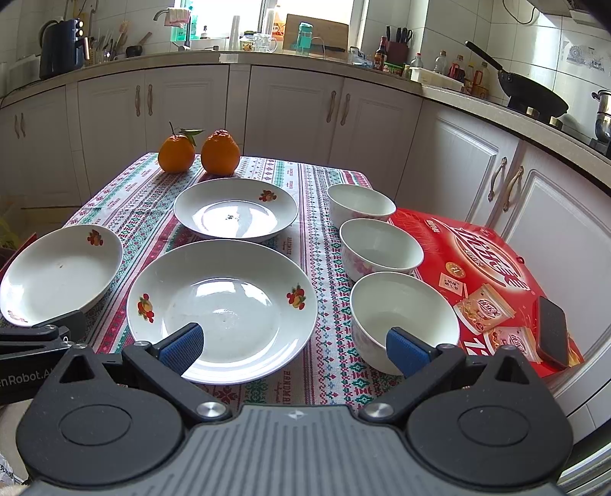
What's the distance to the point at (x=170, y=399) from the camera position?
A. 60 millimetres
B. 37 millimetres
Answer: A.
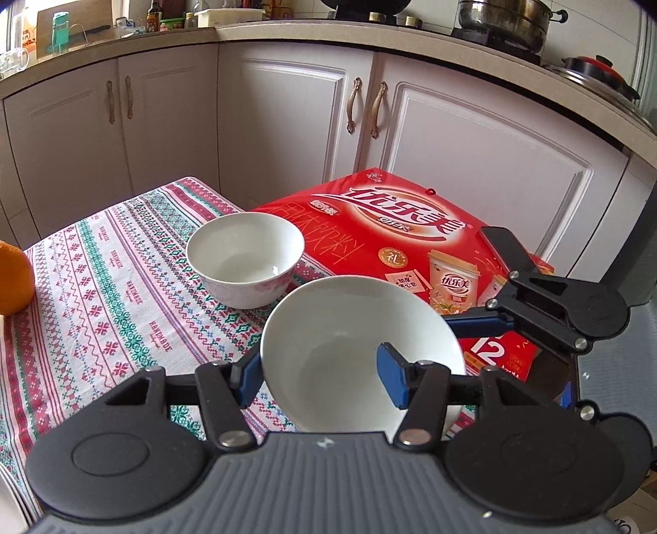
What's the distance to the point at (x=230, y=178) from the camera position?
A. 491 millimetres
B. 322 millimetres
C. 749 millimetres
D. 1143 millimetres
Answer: D.
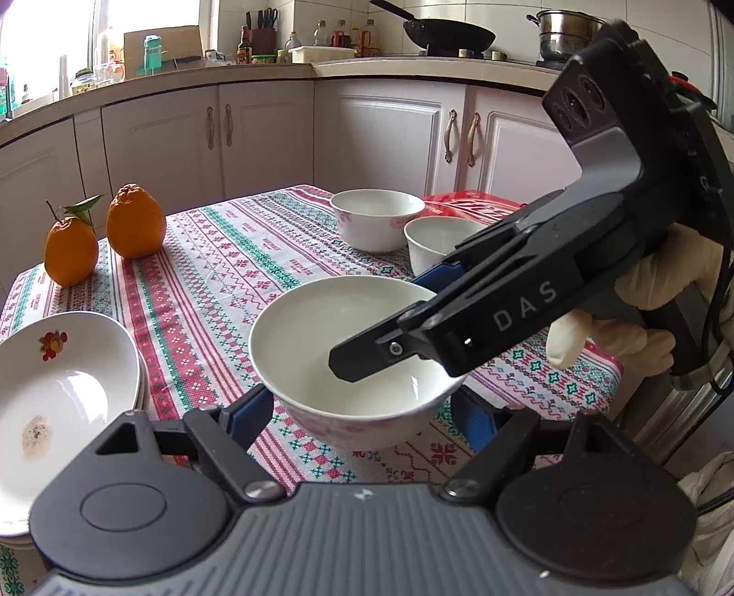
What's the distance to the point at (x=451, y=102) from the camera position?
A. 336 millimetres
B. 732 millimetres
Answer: B.
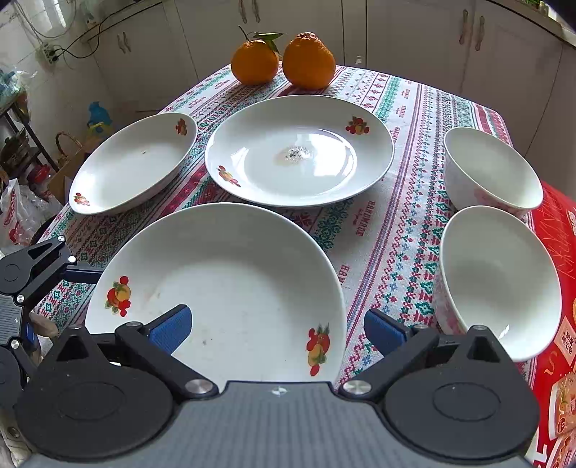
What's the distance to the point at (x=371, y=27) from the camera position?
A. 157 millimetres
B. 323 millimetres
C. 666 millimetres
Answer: C.
